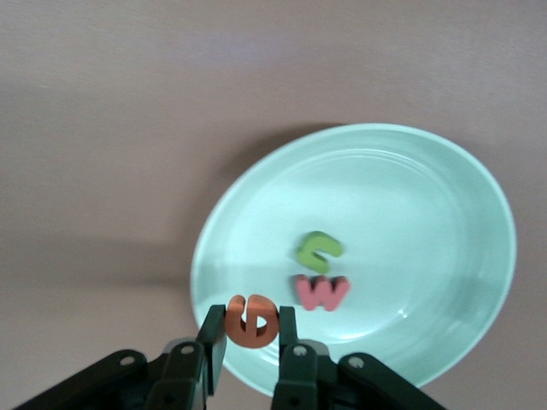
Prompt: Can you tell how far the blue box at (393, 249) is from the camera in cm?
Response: can't see any blue box

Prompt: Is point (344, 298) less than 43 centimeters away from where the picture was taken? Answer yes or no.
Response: yes

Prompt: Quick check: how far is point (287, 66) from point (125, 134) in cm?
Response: 9.8 centimeters

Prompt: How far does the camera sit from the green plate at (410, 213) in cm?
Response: 21.2 centimeters

